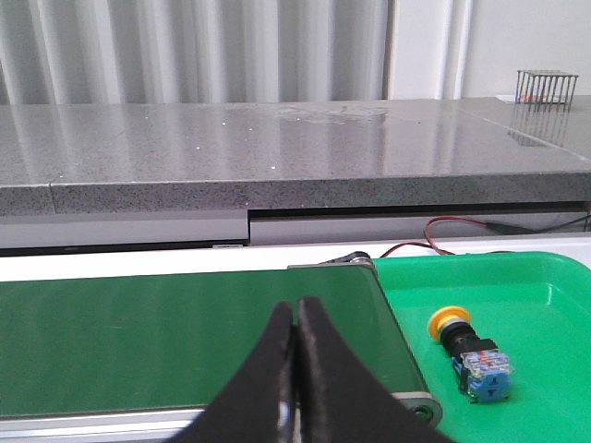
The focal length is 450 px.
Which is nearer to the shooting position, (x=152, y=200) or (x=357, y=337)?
(x=357, y=337)

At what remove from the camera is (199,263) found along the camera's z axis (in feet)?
1.837

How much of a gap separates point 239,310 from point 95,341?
101 millimetres

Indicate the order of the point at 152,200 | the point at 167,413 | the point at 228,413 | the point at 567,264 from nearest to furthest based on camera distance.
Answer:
the point at 228,413, the point at 167,413, the point at 567,264, the point at 152,200

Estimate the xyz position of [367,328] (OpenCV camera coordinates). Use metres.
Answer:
(0.053, 0.084, 0.326)

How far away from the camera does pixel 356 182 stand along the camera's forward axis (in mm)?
556

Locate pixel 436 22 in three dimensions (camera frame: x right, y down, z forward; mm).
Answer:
(316, -414, 1009)

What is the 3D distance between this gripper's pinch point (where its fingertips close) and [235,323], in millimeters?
226

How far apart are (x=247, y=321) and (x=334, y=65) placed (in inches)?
31.55

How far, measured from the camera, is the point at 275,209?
592mm

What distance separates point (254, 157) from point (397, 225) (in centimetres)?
21.7

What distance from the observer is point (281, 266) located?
0.549 meters

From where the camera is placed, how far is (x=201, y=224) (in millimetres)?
582

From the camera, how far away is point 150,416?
10.20 inches

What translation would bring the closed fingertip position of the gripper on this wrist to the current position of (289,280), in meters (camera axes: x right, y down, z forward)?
(-0.006, 0.027, 0.270)

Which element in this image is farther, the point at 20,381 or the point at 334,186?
the point at 334,186

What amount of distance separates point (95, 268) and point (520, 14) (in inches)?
40.14

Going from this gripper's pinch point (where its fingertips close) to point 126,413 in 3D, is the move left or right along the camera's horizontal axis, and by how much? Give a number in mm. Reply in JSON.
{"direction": "left", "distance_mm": 97}

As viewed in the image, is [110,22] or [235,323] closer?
[235,323]

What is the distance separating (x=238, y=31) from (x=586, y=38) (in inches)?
31.63

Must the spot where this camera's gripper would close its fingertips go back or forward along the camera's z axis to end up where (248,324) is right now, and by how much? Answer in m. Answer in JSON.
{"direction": "forward", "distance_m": 0.215}

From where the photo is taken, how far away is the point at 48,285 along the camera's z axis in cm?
38.2

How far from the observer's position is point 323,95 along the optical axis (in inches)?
40.43

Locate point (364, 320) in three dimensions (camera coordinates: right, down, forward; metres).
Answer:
(0.052, 0.080, 0.333)

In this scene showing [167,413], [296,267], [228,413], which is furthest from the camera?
[296,267]

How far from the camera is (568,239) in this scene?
1.964ft

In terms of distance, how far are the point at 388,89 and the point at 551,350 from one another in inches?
30.73
